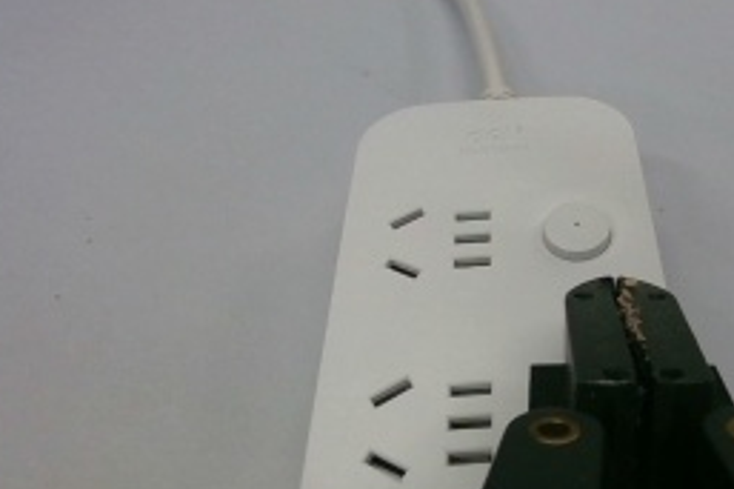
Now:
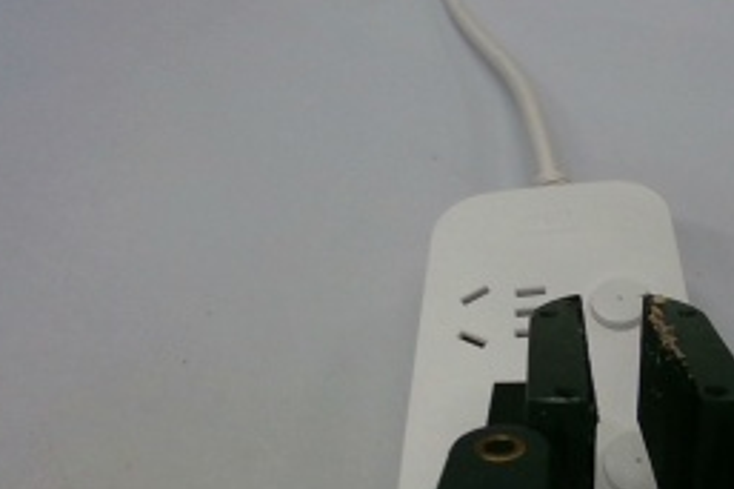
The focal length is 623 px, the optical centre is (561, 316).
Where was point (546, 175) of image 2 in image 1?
[494, 91]
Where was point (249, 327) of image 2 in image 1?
[136, 254]
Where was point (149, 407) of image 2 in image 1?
[6, 346]
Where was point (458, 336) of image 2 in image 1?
[385, 264]
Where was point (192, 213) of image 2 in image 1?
[66, 118]
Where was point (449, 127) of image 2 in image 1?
[381, 36]
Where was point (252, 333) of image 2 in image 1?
[140, 261]
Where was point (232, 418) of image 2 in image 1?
[113, 360]
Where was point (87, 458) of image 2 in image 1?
out of view
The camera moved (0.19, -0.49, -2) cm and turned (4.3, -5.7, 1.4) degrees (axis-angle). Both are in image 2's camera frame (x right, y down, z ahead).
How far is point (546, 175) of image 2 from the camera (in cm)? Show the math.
Same point in image 1: (494, 91)
Lens distortion: small
Without the rotation = (494, 91) rotated by (-4.3, 5.7, -1.4) degrees = (552, 145)
Shift in y = 145 − 175 = -30 px
Pixels from centre = 145 − 316 = -171 px
Depth = (focal length × move down − pixels from centre × move ahead) ÷ shift = (623 × (-0.49) − (-171) × (-2)) ÷ (-30) = (-305.27 − 342) ÷ (-30) = -647.27 ÷ (-30) = 21.6 cm
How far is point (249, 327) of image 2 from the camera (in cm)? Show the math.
Same point in image 1: (136, 254)
Lens distortion: small
Without the rotation = (136, 254) rotated by (-4.3, 5.7, -1.4) degrees = (222, 312)
Shift in x = 222 − 249 = -27 px
Pixels from centre = 222 − 561 = -339 px
Depth = (focal length × move right − pixels from centre × move ahead) ÷ shift = (623 × 0.19 − (-339) × (-2)) ÷ (-27) = (118.37 − 678) ÷ (-27) = -559.63 ÷ (-27) = 20.7 cm
